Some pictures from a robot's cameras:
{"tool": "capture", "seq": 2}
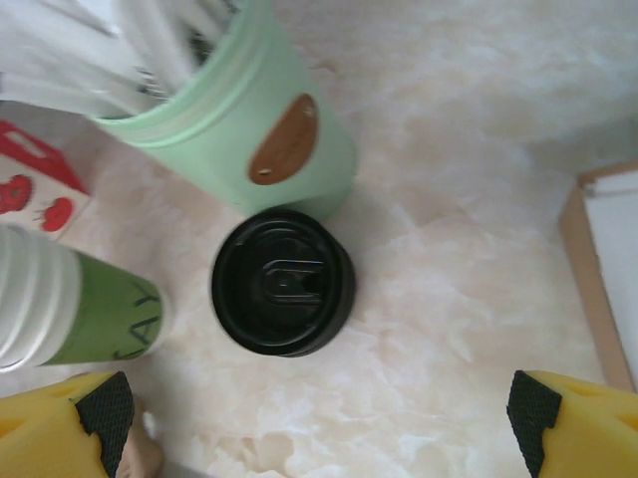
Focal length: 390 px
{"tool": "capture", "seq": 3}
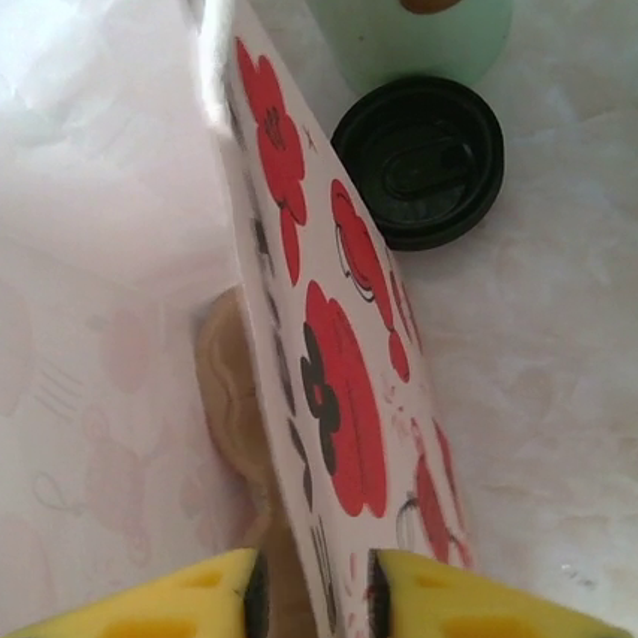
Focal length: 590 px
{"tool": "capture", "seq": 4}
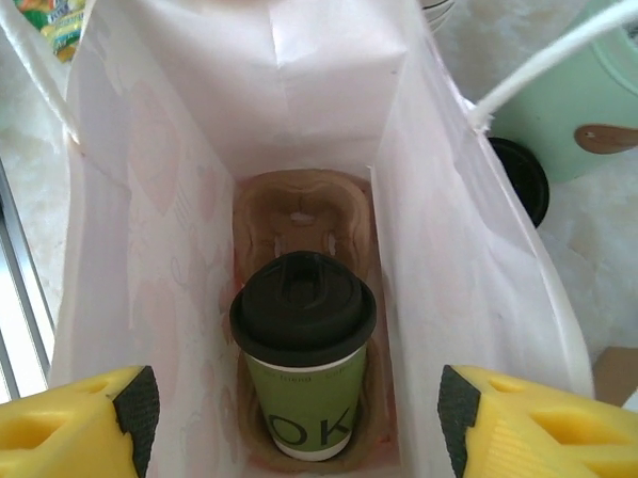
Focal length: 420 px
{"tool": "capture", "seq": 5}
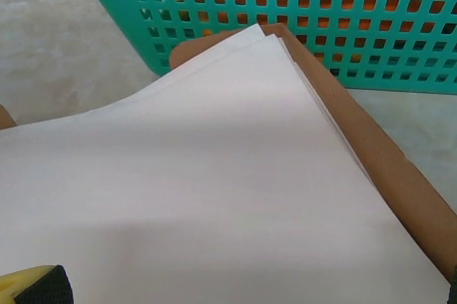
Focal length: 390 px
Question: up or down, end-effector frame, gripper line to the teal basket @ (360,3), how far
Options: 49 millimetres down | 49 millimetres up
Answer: 49 millimetres up

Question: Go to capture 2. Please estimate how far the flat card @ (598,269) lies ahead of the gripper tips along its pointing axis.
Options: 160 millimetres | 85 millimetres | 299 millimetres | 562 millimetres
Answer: 85 millimetres

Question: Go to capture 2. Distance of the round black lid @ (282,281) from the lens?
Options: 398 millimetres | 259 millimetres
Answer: 259 millimetres

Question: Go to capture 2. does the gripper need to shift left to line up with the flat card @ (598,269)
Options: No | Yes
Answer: No

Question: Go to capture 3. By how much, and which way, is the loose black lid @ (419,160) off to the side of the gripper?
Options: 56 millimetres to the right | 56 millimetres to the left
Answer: 56 millimetres to the right

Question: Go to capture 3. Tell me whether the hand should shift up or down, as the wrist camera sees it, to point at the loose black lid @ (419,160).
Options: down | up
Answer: up

